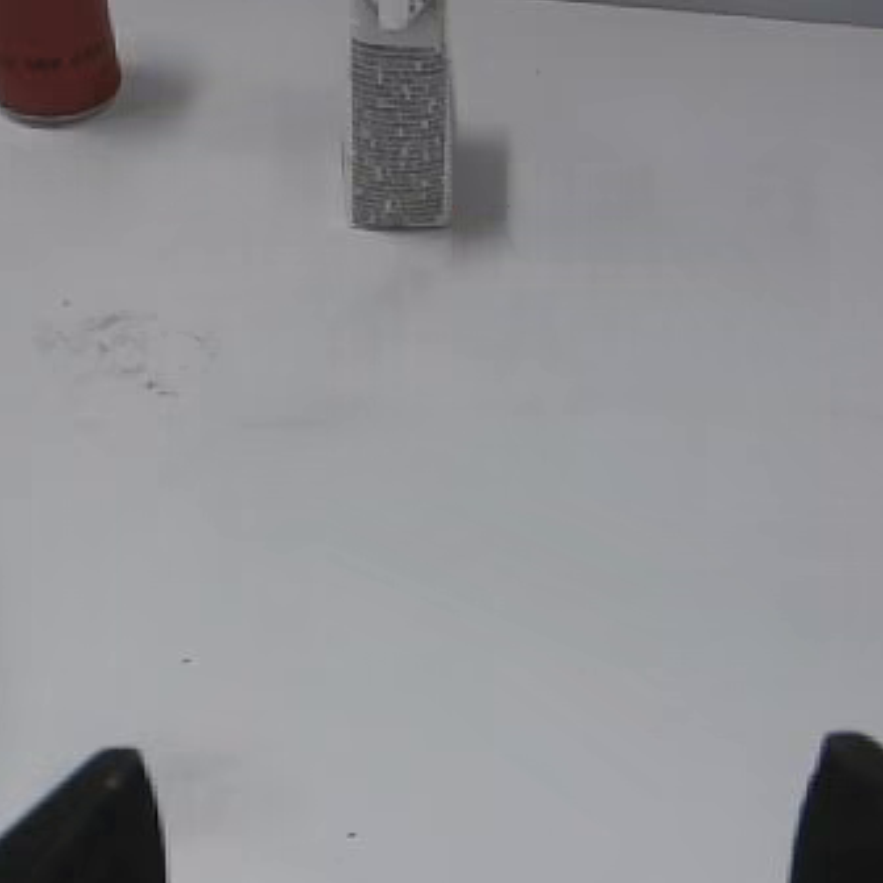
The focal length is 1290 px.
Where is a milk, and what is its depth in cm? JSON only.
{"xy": [403, 116], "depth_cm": 48.1}
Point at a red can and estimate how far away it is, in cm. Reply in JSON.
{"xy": [45, 51], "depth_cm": 52.8}
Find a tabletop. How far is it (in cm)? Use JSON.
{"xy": [705, 521], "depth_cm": 41.5}
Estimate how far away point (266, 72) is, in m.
0.576
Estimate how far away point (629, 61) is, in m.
0.593
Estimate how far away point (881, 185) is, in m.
0.540
